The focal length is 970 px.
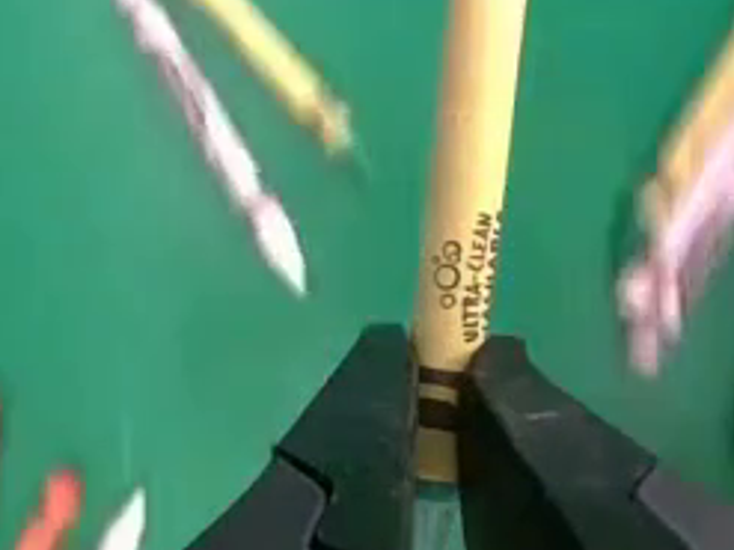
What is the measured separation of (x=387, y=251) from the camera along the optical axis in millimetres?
260

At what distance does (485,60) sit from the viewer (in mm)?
101

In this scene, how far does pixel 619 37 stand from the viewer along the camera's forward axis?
10.07 inches

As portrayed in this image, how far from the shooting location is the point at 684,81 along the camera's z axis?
25.6cm

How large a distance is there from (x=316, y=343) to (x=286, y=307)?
12 mm

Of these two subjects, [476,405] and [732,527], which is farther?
[476,405]

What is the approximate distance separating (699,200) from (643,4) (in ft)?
0.179

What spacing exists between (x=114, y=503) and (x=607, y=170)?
0.525 ft

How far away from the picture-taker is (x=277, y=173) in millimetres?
259

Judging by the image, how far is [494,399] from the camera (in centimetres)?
8.9

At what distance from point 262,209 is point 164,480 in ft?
0.255

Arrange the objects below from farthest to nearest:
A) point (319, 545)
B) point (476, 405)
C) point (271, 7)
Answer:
1. point (271, 7)
2. point (476, 405)
3. point (319, 545)

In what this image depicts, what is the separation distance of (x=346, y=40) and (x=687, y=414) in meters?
0.136

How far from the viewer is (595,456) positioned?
0.077 metres

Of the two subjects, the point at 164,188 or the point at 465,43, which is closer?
the point at 465,43

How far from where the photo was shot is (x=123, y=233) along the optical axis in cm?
26.1

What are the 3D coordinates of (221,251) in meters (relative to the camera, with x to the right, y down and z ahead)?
(-0.039, -0.007, 0.260)

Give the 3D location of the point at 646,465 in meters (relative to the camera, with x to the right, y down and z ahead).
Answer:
(0.022, 0.015, 0.076)

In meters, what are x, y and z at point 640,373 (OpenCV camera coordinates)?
(0.073, 0.026, 0.261)

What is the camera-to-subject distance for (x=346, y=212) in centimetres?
25.9

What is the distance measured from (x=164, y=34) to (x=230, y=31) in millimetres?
17

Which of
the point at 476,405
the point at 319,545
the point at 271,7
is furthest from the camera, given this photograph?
the point at 271,7

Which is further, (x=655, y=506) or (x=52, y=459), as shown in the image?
(x=52, y=459)
